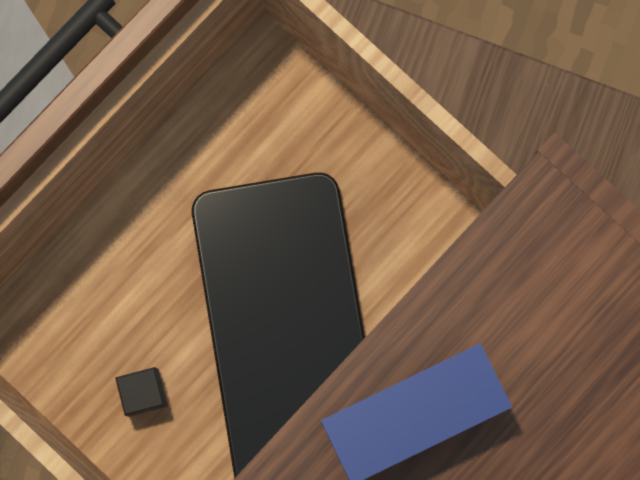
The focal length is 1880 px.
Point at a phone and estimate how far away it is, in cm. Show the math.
Position in the image: (275, 299)
Endpoints: (211, 335), (360, 311)
Span in the image = sqrt((360 - 211)**2 + (335 - 311)**2) = 151 px
Physical span ~ 7.6 cm
Depth = focal length * physical span / span in the image = 1880 * 7.6 / 151 = 94.6 cm
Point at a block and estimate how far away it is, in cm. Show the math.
Position in the image: (141, 392)
Endpoints: (120, 397), (162, 386)
Span in the image = sqrt((162 - 120)**2 + (397 - 386)**2) = 43 px
Physical span ~ 2.2 cm
Depth = focal length * physical span / span in the image = 1880 * 2.2 / 43 = 96.2 cm
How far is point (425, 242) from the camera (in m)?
0.953
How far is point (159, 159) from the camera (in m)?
0.959
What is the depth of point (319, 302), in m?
0.942
